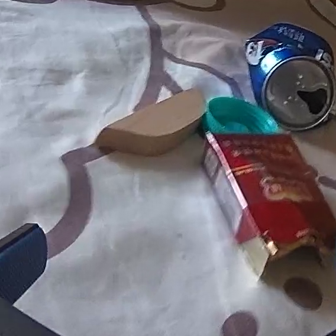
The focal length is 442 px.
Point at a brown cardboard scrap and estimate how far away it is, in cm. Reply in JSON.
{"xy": [155, 125], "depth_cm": 25.3}
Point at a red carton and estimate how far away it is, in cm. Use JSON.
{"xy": [268, 196], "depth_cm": 21.1}
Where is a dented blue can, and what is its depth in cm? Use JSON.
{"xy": [292, 84], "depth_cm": 30.9}
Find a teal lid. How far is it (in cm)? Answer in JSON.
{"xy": [235, 115], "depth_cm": 30.3}
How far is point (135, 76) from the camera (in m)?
0.320
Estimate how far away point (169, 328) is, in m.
0.161
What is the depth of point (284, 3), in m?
0.592
